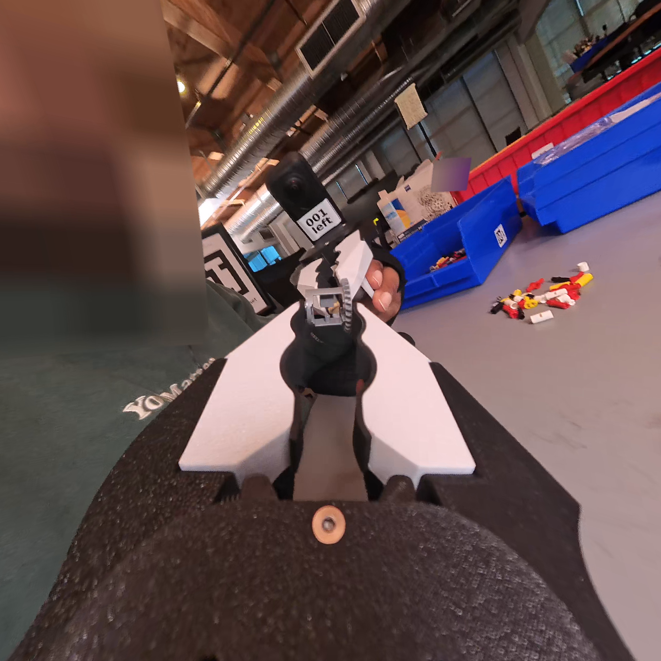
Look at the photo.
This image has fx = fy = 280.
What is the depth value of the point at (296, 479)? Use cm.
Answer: 27.3
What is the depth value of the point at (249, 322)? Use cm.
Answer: 44.8
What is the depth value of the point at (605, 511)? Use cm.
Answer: 12.1
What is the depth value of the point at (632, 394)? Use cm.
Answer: 15.7
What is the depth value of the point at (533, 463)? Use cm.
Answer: 6.4
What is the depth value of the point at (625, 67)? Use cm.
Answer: 247.5
